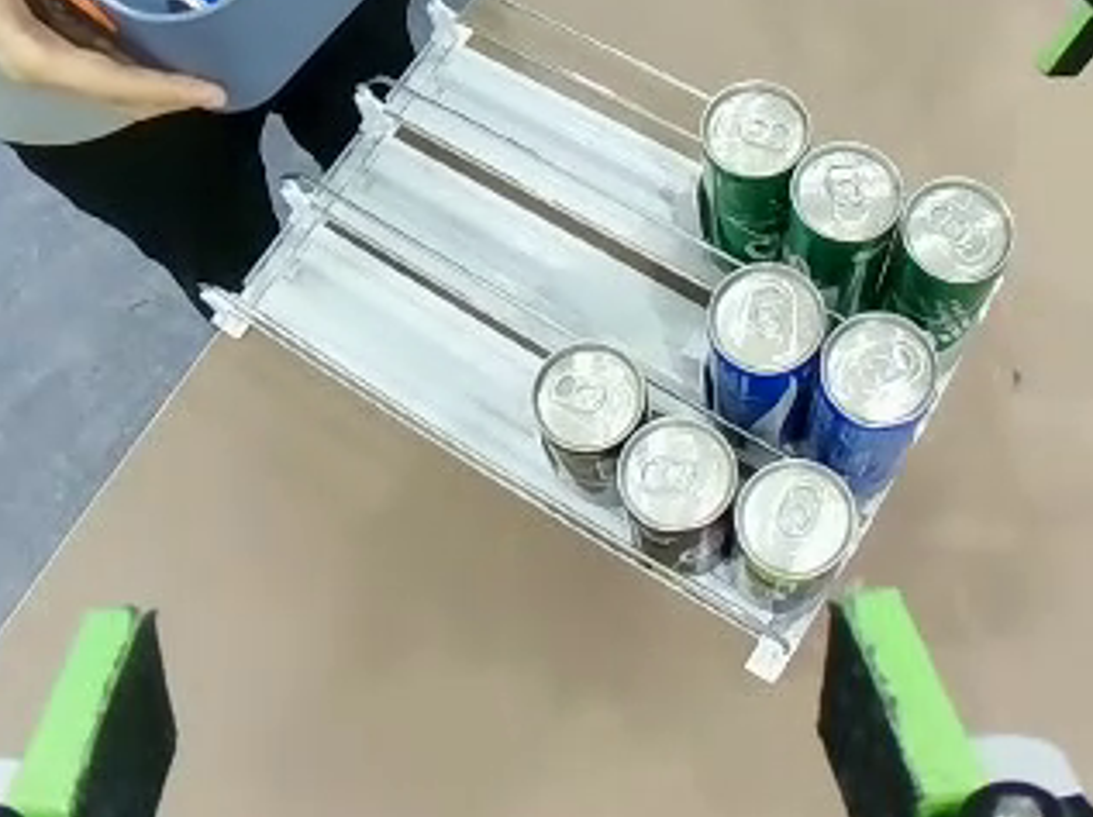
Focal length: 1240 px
Operator: If you slide a sheet of paper down over the printed photo from its top edge, which of the blue-and-white can at [763, 311] or the handed-over can at [756, 122] gets hidden first? Format: JSON
Robot: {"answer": "the handed-over can"}
Operator: To centre the blue-and-white can at [763, 311] in the frame, would a left or right pan of the camera help? Format: JSON
Robot: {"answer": "right"}
Operator: If you cut the photo in half but wanted to keep the blue-and-white can at [763, 311], which half would you keep, right or left? Format: JSON
Robot: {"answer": "right"}
